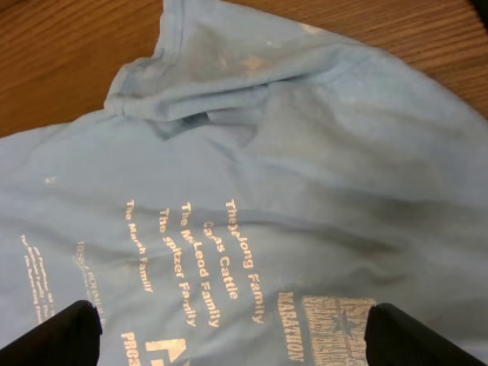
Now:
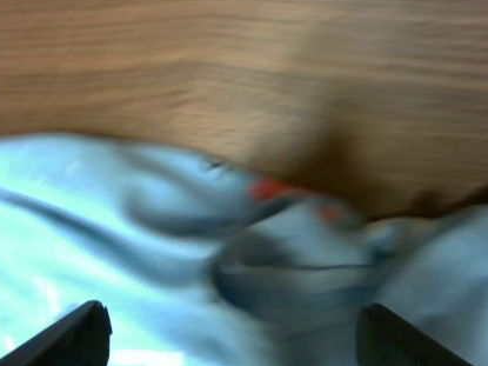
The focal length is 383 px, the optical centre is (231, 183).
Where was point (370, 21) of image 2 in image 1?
[202, 92]
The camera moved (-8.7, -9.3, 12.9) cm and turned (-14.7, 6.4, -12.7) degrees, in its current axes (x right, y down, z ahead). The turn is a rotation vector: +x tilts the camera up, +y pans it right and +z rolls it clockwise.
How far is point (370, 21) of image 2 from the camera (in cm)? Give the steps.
In image 1: (202, 92)
Lens distortion: small
Corrected for the turn = (202, 92) rotated by (14.7, -6.4, 12.7) degrees = (188, -32)
Disparity in x = 188 - 370 = -182 px
Pixels from centre = 188 - 231 = -43 px
Depth = (focal length * move right - pixels from centre * move ahead) / disparity = (383 * (-8.7) - (-43) * 12.9) / (-182) = (-3332.1 - (-554.7)) / (-182) = -2777.4 / (-182) = 15.3 cm
